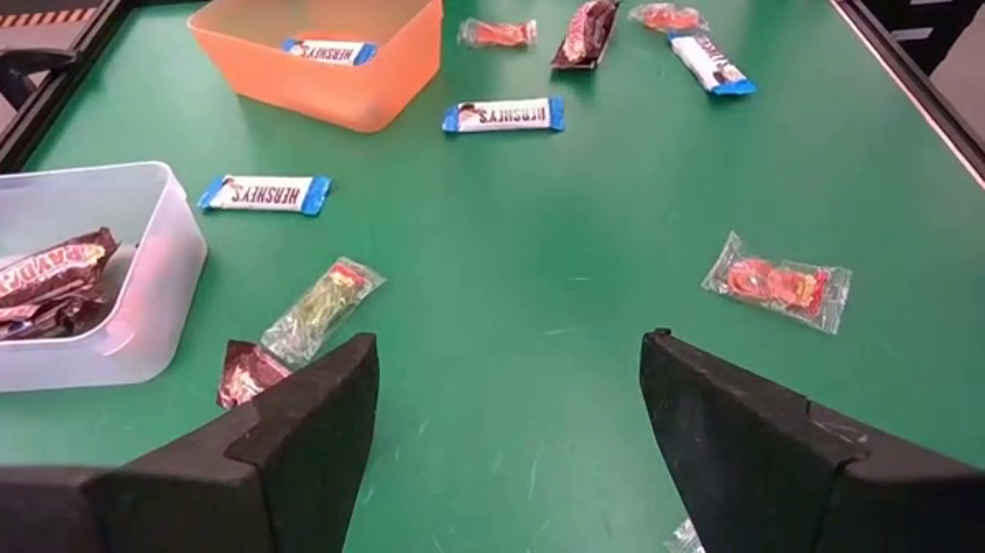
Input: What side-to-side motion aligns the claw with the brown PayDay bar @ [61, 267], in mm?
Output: Roughly 269 mm to the left.
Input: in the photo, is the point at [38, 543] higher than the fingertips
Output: No.
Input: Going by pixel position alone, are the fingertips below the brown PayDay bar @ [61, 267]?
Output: Yes.
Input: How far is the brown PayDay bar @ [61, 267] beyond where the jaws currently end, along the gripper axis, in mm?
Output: Around 219 mm forward.
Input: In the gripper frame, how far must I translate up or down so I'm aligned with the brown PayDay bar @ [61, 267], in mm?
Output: Shift 63 mm down.
